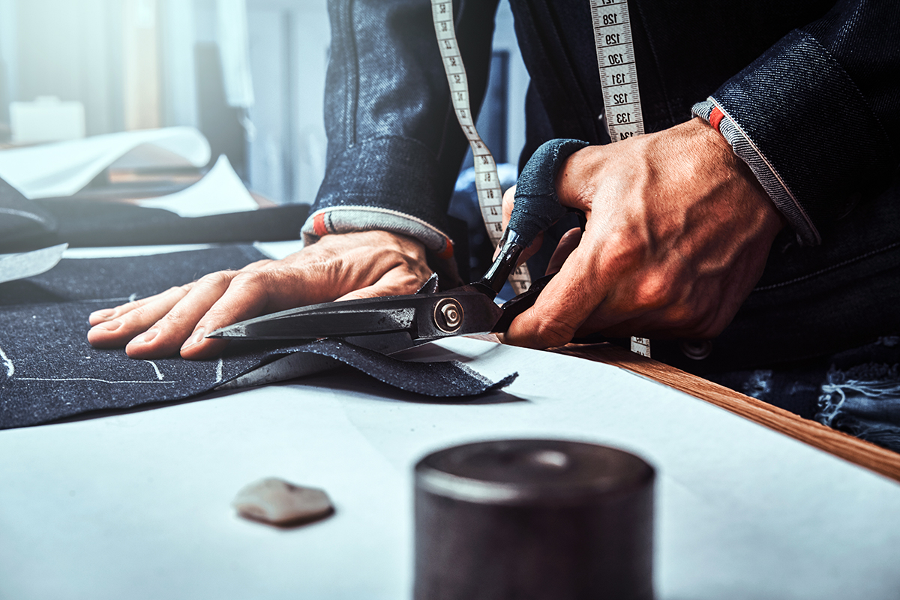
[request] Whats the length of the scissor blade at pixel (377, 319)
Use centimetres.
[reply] roughly 15.7 centimetres
